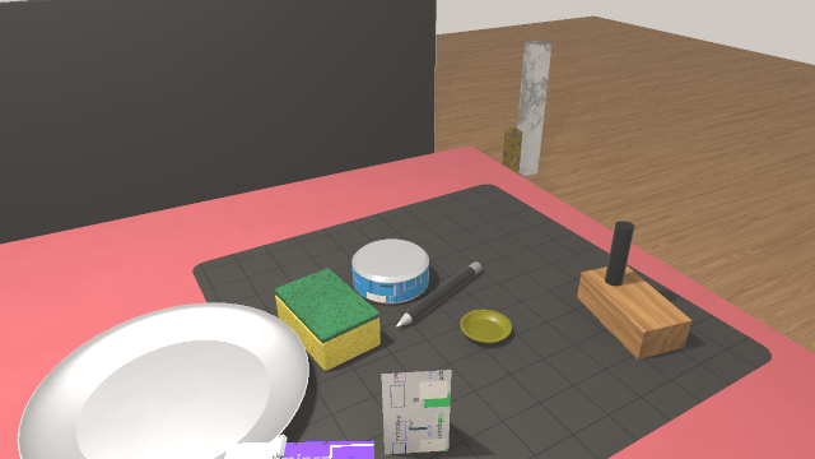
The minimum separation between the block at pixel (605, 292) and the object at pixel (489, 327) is 9 centimetres.
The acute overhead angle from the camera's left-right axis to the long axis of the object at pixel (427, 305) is 49°.
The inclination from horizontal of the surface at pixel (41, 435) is 25°.
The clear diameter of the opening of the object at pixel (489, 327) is 5 centimetres.
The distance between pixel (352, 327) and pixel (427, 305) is 10 centimetres.
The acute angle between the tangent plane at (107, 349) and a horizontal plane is 25°.
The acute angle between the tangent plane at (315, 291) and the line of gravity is 90°.
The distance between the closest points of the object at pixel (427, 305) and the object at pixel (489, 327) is 4 centimetres.
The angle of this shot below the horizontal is 30°.
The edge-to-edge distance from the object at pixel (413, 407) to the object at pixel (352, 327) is 8 centimetres.
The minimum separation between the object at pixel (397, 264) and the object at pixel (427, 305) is 1 centimetre.
